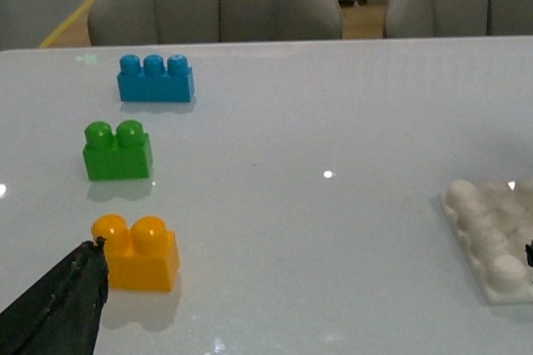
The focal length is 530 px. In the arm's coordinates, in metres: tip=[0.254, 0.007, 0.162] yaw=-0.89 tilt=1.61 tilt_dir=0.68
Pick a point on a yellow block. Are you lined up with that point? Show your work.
Yellow block: pixel (136, 254)
Spot straight below the gripper: below the image
Gap right in the image ≈ -0.095 m
Gap up in the image ≈ 0.230 m
Image right, in the arm's axes = (cos(yaw), sin(yaw)) = (cos(-0.89), sin(-0.89)) = (0.629, -0.777)
Image up, in the arm's axes = (-sin(yaw), cos(yaw)) = (0.777, 0.629)
Move = gap right × image right + gap up × image up = -0.095 × (0.629, -0.777) + 0.230 × (0.777, 0.629) = (0.119, 0.218) m
Goal = tip + move = (0.254, 0.007) + (0.119, 0.218) = (0.373, 0.225) m
Length of the move = √(0.119² + 0.218²) = 0.248 m
Lined up (within 0.02 m)? 0.248 ≥ 0.02, so no
